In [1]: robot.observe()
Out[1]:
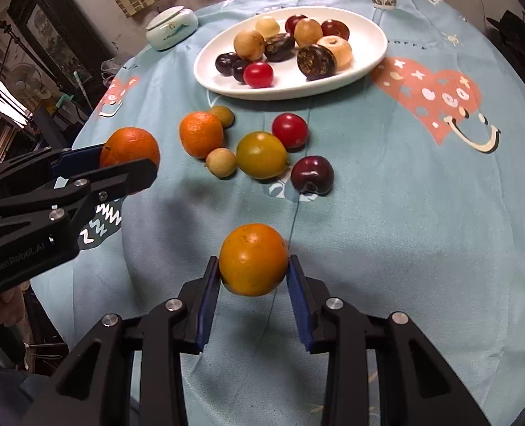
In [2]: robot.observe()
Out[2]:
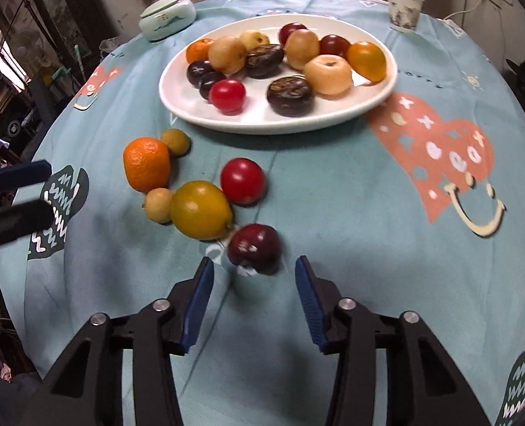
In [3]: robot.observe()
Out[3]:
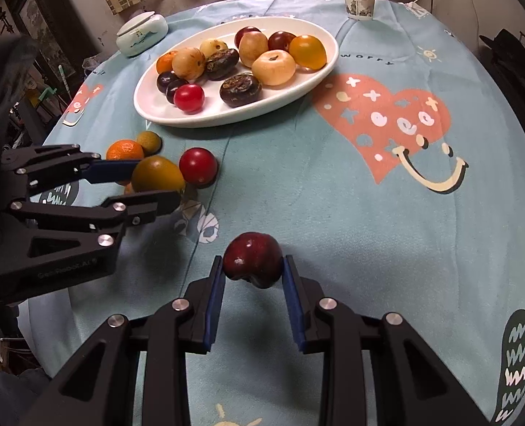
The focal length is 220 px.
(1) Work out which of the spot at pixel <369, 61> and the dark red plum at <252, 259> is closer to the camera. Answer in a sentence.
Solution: When the spot at pixel <369, 61> and the dark red plum at <252, 259> are compared by distance to the camera, the closer is the dark red plum at <252, 259>.
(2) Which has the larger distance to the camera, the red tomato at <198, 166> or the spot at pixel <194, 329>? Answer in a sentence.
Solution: Of the red tomato at <198, 166> and the spot at pixel <194, 329>, the one with the larger depth is the red tomato at <198, 166>.
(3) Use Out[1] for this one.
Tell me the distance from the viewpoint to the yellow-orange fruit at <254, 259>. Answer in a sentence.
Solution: By my estimate, the yellow-orange fruit at <254, 259> is 10.0 cm from the camera.
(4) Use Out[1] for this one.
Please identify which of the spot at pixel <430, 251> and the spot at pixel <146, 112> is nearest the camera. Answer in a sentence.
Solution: In the comparison between the spot at pixel <430, 251> and the spot at pixel <146, 112>, the closer to the camera is the spot at pixel <430, 251>.
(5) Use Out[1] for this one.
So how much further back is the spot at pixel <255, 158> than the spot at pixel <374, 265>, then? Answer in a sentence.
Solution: The spot at pixel <255, 158> sits deeper in the scene than the spot at pixel <374, 265>, by 2.6 cm.
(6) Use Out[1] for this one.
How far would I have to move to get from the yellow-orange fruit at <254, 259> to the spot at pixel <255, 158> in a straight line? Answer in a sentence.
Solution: Measured point to point, the yellow-orange fruit at <254, 259> and the spot at pixel <255, 158> are 8.8 cm apart.
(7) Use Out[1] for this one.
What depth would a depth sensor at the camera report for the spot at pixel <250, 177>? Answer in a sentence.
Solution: The distance between the lens and the spot at pixel <250, 177> is 19.2 cm.
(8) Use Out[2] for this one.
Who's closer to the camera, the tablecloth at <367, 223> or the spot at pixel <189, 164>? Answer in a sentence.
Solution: Between the spot at pixel <189, 164> and the tablecloth at <367, 223>, the nearer to the camera turns out to be the tablecloth at <367, 223>.
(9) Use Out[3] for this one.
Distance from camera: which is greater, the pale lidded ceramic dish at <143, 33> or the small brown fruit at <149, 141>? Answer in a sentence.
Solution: Depth comparison of the pale lidded ceramic dish at <143, 33> and the small brown fruit at <149, 141>: the farther is the pale lidded ceramic dish.
